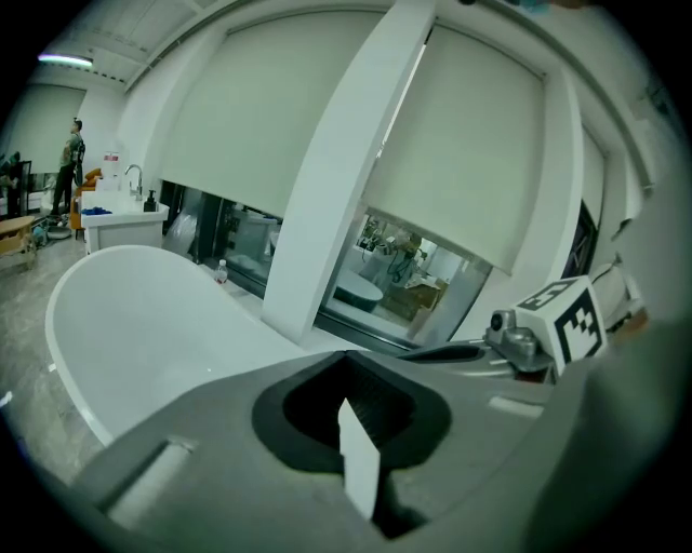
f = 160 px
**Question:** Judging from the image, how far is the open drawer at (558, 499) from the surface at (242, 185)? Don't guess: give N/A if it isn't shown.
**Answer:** N/A

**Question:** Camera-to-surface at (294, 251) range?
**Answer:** 0.579 m

